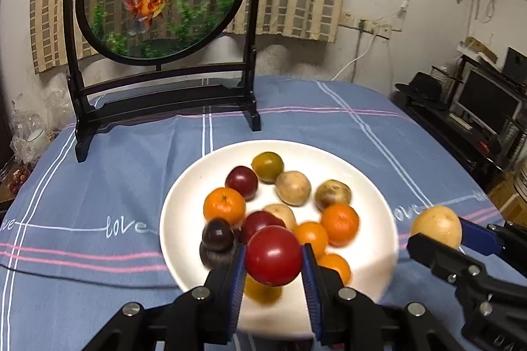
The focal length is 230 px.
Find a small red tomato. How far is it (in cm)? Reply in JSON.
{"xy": [273, 255], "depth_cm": 10.6}
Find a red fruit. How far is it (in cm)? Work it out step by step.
Position in the image: (256, 220)
Endpoints: (241, 232), (275, 216)
Apparent size = √((275 − 241)² + (232 − 216)²) = 38 px
Real size ≈ 3.2 cm
Distance from the camera = focal length × real size / apparent size = 230 × 3.2 / 38 = 19.4 cm
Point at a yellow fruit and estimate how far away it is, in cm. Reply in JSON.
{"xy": [438, 222], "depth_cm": 11.4}
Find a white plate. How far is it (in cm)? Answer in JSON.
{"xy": [370, 255], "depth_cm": 23.3}
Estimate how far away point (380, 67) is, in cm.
108.6
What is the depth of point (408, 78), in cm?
115.5
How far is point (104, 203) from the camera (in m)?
0.25
